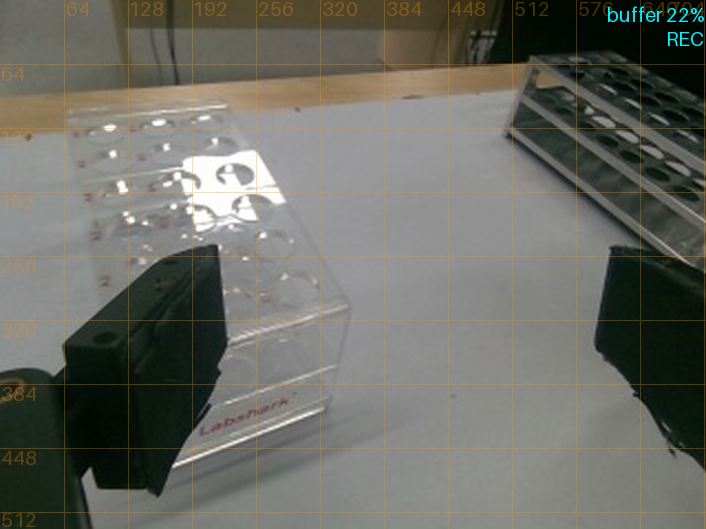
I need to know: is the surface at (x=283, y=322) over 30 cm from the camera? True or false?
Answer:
False
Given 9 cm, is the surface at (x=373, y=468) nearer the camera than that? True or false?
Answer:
False
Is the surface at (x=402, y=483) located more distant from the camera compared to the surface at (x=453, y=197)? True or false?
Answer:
False
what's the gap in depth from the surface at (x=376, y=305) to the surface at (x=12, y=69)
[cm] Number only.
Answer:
147.1
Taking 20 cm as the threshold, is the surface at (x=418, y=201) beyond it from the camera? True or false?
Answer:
True
